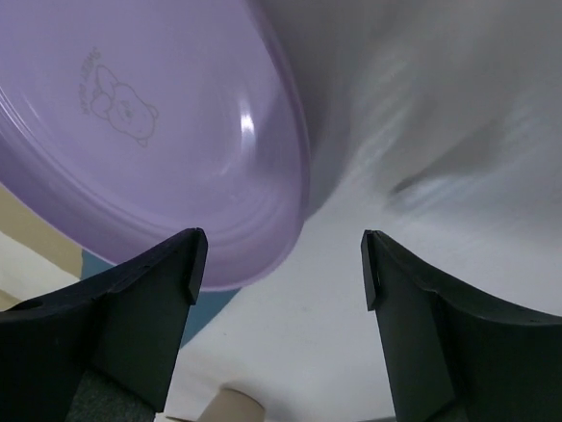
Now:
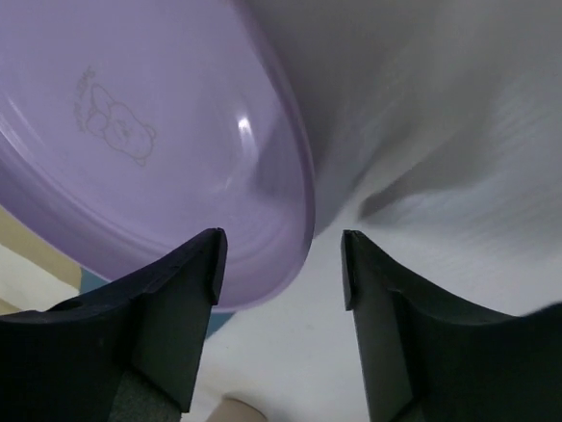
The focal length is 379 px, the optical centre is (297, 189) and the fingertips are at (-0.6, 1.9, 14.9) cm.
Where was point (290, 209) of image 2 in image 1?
[286, 186]
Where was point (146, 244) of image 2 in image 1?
[150, 228]
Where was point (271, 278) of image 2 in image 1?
[269, 254]
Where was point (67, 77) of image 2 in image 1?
[73, 58]
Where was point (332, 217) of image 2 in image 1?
[328, 192]
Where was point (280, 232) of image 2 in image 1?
[277, 210]
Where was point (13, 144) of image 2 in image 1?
[16, 123]
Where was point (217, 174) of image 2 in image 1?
[216, 157]
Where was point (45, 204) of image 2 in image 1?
[47, 186]
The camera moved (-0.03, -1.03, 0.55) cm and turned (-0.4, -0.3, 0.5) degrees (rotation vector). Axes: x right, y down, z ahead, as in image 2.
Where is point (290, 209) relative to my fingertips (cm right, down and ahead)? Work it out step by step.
In image 1: (286, 186)
Lens distortion: small
Corrected for the turn = (286, 186) rotated by (0.4, 0.3, -0.5) degrees = (288, 183)
Disparity in y = 183 - 209 = -26 px
Pixels from centre = 183 - 189 = -6 px
Depth = (focal length * move down - pixels from centre * move ahead) / disparity = (379 * (-1.03) - (-6) * 0.55) / (-26) = (-390.37 - (-3.3)) / (-26) = -387.07 / (-26) = 14.9 cm
Right of the camera = (x - centre x) * depth / focal length = (290 - 297) * 14.9 / 379 = -0.3 cm
Down from the camera = (y - centre y) * depth / focal length = (209 - 189) * 14.9 / 379 = 0.8 cm
From the fingertips = (right, down, depth) - fingertips = (-0.3, 0.8, 14.9) - (-0.6, 1.9, 14.9) = (0.3, -1.1, 0.0) cm
Would the fingertips close on that exact spot? maybe
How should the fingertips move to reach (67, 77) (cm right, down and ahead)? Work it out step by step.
In image 1: (73, 58)
Lens distortion: small
Corrected for the turn = (73, 58) rotated by (0.4, 0.3, -0.5) degrees = (74, 57)
Disparity in y = 57 - 77 = -20 px
Pixels from centre = 57 - 189 = -132 px
Depth = (focal length * move down - pixels from centre * move ahead) / disparity = (379 * (-1.03) - (-132) * 0.55) / (-20) = (-390.37 - (-72.6)) / (-20) = -317.77 / (-20) = 15.9 cm
Right of the camera = (x - centre x) * depth / focal length = (67 - 297) * 15.9 / 379 = -9.6 cm
Down from the camera = (y - centre y) * depth / focal length = (77 - 189) * 15.9 / 379 = -4.7 cm
From the fingertips = (right, down, depth) - fingertips = (-9.6, -4.7, 15.9) - (-0.6, 1.9, 14.9) = (-9.0, -6.6, 1.0) cm
Would the fingertips close on that exact spot? no
